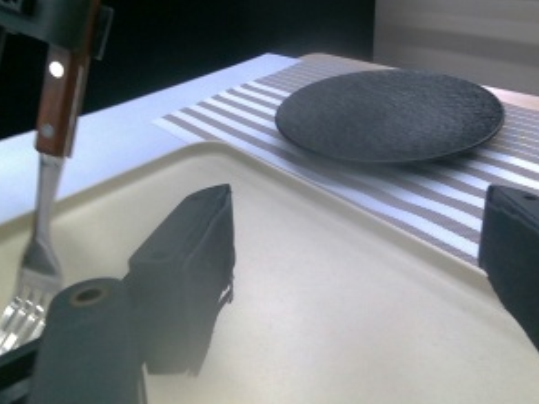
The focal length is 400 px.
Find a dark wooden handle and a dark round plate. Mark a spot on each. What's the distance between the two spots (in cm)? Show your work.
Dark wooden handle: pixel (66, 71), depth ≈ 16.3 cm
Dark round plate: pixel (379, 117), depth ≈ 38.7 cm
Offset in the image plane ≈ 16.4 cm
Depth offset = 38.7 - 16.3 = 22.4 cm
Total distance = √(offset in the image plane² + depth offset²) = √(16.4² + 22.4²) = 27.8 cm
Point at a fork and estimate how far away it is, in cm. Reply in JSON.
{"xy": [39, 275], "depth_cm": 19.6}
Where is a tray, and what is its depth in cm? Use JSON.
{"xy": [366, 319], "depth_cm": 20.0}
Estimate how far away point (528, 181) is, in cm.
29.1
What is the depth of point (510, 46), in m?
1.348
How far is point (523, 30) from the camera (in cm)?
130.3
